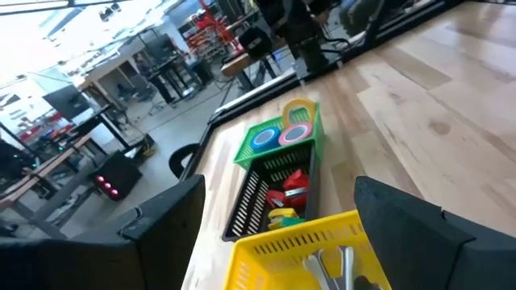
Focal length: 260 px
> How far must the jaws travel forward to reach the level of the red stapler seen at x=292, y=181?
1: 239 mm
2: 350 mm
1
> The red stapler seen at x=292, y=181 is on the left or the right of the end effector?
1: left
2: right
2
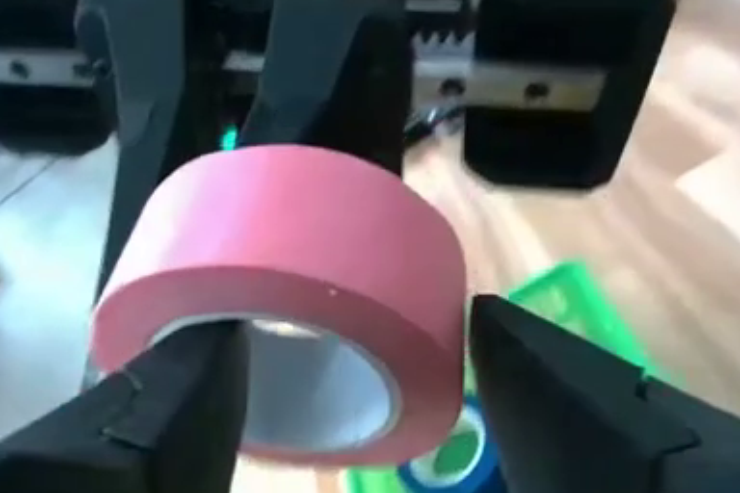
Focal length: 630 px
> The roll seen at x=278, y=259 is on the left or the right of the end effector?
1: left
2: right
1
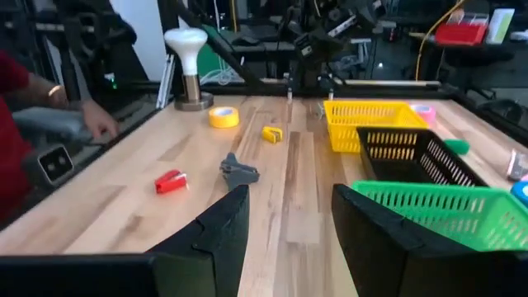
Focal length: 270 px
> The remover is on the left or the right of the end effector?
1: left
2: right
1
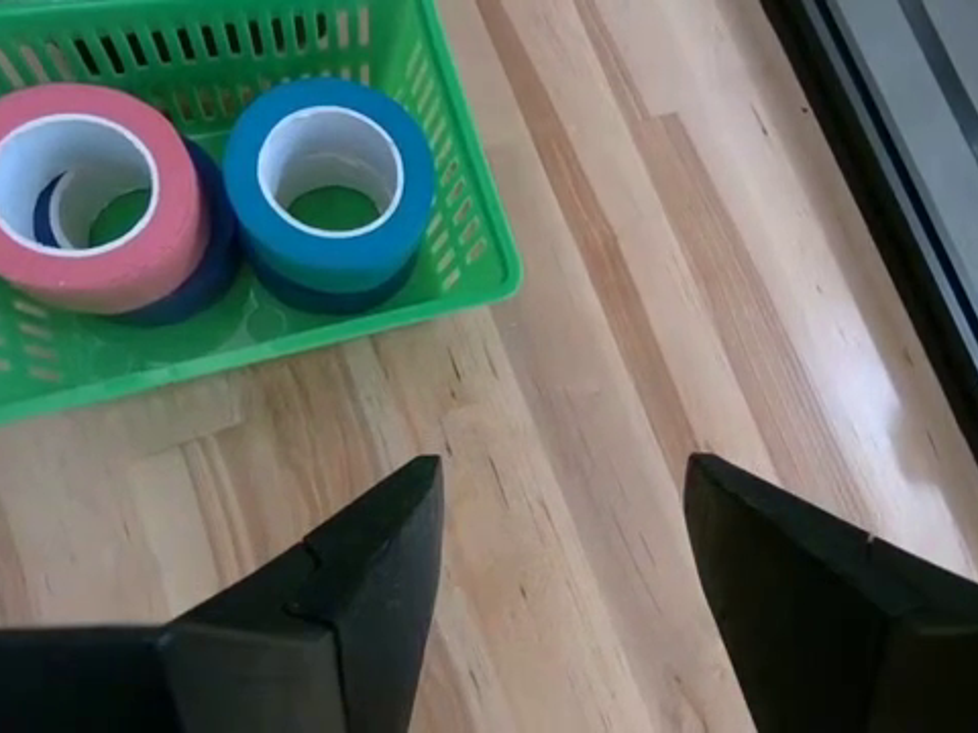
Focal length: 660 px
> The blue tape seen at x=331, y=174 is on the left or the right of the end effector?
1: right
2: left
2
